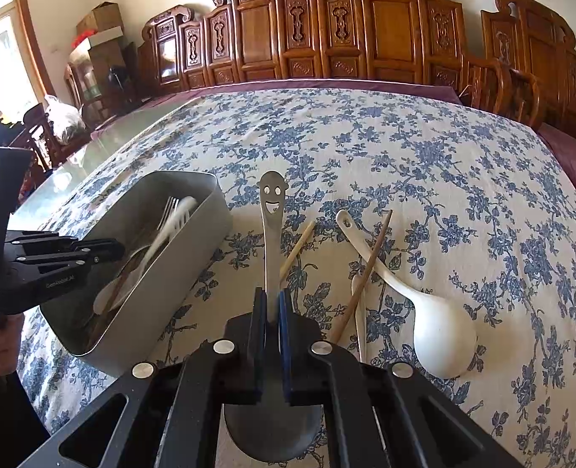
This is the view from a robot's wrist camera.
For this image, determine the depth of the spot at x=406, y=354. In centimetres, please. Tell me briefly. About 15.5 cm from the camera.
How much distance separates the camera from the spot at x=306, y=130 in centimetres? Answer in a sentence. It's about 40.8 cm away.
How far is the spot at x=306, y=130 located from the spot at x=406, y=354 in centimetres? Tell me briefly. About 36.4 cm.
